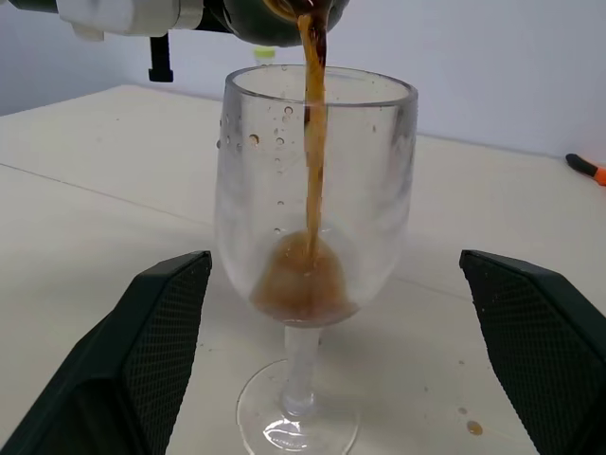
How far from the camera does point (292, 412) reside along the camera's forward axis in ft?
0.697

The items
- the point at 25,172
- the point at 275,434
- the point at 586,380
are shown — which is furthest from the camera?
the point at 25,172

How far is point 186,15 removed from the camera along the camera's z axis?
0.137 meters

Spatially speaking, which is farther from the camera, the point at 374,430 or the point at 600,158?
the point at 600,158

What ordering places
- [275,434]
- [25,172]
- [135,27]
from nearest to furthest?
[135,27]
[275,434]
[25,172]

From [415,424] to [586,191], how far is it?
0.444m

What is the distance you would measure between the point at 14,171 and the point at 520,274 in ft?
1.797

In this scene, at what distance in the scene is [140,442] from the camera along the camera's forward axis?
2.46 inches

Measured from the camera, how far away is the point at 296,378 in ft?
0.712

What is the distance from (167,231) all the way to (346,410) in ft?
0.763

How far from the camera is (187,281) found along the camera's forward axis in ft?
0.274

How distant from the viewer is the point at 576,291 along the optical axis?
0.238 ft

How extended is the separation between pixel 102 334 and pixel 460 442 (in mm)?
208

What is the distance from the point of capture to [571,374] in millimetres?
63

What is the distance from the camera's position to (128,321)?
6.4 centimetres

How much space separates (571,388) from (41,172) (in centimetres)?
53.7

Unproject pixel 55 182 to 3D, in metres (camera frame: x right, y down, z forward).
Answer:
(-0.284, -0.052, 0.432)

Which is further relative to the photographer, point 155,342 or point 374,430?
point 374,430

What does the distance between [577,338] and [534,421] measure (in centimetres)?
2.2

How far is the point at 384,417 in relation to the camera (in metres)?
0.211

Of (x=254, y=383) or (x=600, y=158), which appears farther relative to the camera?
(x=600, y=158)

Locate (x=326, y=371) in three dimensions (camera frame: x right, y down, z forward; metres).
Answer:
(0.018, 0.091, 0.235)

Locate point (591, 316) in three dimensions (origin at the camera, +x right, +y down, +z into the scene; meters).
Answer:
(0.053, 0.016, 0.066)
